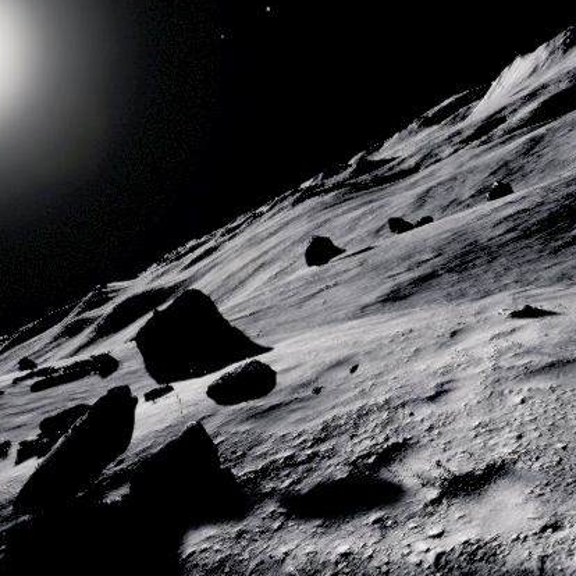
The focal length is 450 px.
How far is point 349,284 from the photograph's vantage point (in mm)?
19409

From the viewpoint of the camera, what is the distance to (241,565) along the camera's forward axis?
11.0 ft

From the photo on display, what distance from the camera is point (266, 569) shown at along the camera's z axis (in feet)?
10.5

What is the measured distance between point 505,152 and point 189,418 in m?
83.0

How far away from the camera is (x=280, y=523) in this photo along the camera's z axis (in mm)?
3663

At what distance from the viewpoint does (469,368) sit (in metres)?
5.81

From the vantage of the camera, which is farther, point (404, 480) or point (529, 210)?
point (529, 210)

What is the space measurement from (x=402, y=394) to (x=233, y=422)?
2.81 meters

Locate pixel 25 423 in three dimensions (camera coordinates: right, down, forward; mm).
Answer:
(-7078, 3727, 12479)

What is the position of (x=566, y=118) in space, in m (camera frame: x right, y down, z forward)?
(48.10, -28.93, 75.08)

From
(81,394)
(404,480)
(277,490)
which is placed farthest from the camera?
(81,394)

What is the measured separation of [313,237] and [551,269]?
23439 millimetres

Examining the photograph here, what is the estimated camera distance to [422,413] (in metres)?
4.87

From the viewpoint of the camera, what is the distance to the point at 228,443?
6279 millimetres

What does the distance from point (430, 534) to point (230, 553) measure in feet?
5.41

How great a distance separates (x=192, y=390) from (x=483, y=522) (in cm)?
785

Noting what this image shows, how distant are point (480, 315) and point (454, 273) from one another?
6.57m

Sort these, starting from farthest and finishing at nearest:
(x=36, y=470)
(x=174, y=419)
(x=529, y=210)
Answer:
(x=529, y=210) > (x=174, y=419) > (x=36, y=470)

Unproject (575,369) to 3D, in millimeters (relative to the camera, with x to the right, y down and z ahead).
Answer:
(3225, 915, 4701)

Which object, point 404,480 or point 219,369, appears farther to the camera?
point 219,369

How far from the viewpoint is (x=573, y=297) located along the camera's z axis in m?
8.00

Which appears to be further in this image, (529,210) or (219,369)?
(529,210)

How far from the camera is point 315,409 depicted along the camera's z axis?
21.0 feet
